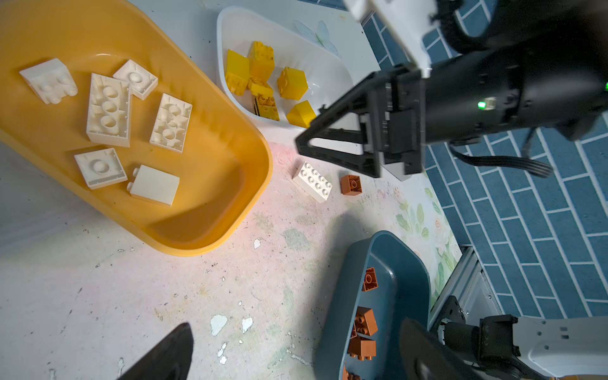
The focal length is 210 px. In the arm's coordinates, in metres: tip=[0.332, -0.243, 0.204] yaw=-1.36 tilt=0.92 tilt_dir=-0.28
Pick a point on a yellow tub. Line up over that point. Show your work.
Yellow tub: at (211, 184)
Going straight down, the gripper lands at: (207, 298)
Error right in the picture ≈ -0.012 m
Error up in the picture ≈ 0.130 m
Picture right, in the arm's axes = (cos(yaw), sin(yaw)) = (cos(-1.36), sin(-1.36)) = (0.209, -0.978)
Picture up, in the arm's axes = (-sin(yaw), cos(yaw)) = (0.978, 0.209)
Move = error right · picture right + error up · picture up = -0.012 · (0.209, -0.978) + 0.130 · (0.978, 0.209) = (0.125, 0.039) m
Target = tip + move = (0.332, -0.243) + (0.125, 0.039) = (0.457, -0.204) m
Length of the move = √(0.125² + 0.039²) = 0.131 m
Lined up before moving (within 0.02 m)? 0.131 ≥ 0.02, so no
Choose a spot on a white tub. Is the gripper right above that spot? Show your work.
White tub: at (328, 69)
Going straight down, the gripper lands at: (207, 298)
Error right in the picture ≈ 0.165 m
Error up in the picture ≈ 0.375 m
Picture right, in the arm's axes = (cos(yaw), sin(yaw)) = (cos(-1.36), sin(-1.36)) = (0.209, -0.978)
Picture up, in the arm's axes = (-sin(yaw), cos(yaw)) = (0.978, 0.209)
Move = error right · picture right + error up · picture up = 0.165 · (0.209, -0.978) + 0.375 · (0.978, 0.209) = (0.401, -0.083) m
Target = tip + move = (0.332, -0.243) + (0.401, -0.083) = (0.733, -0.326) m
Length of the move = √(0.401² + (-0.083)²) = 0.409 m
Lined up (within 0.02 m)? 0.409 ≥ 0.02, so no
